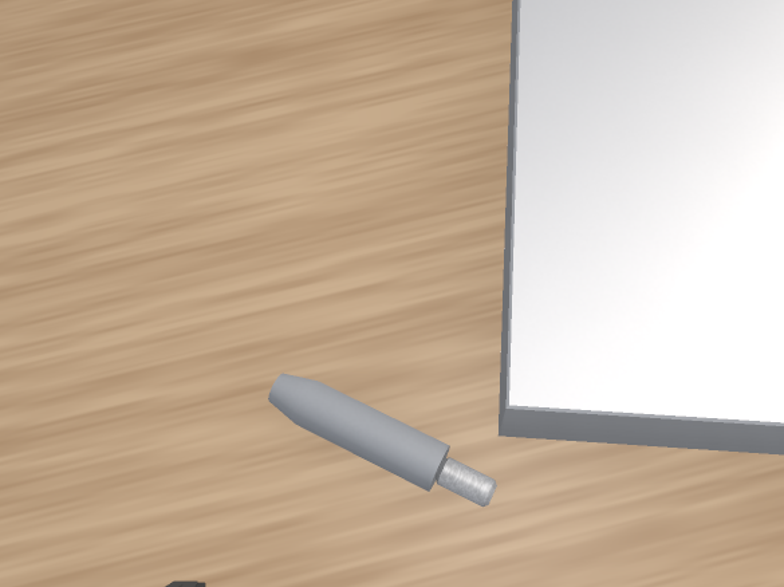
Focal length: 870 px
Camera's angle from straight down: 20°
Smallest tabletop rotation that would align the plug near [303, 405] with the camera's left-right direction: 27°
